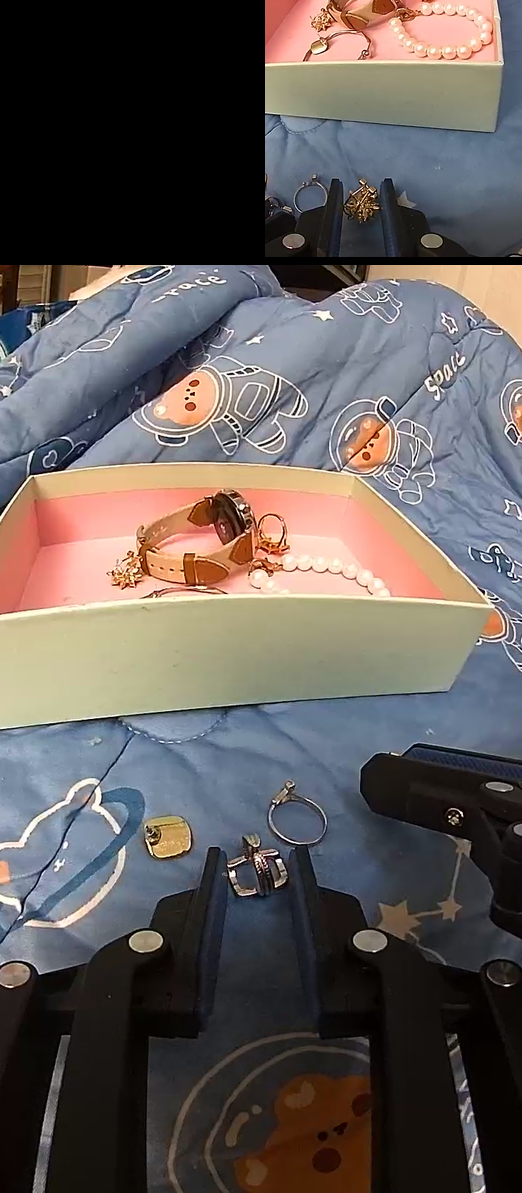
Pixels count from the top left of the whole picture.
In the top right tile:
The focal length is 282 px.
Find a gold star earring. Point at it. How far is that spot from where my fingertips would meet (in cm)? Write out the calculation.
Where the fingertips would meet: at (362, 191), depth ≈ 12.9 cm
Gold star earring: at (360, 206), depth ≈ 12.8 cm
Ahead = object depth - fingertip depth = 12.8 - 12.9 = -0.1 cm
Right of the fingertips ≈ -0.1 cm
Down from the fingertips ≈ 0.7 cm
Distance = √(ahead² + right² + down²) = √((-0.1)² + (-0.1)² + 0.7²) = 0.7 cm
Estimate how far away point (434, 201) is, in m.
0.122
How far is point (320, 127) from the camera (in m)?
0.173
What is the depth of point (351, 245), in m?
0.122
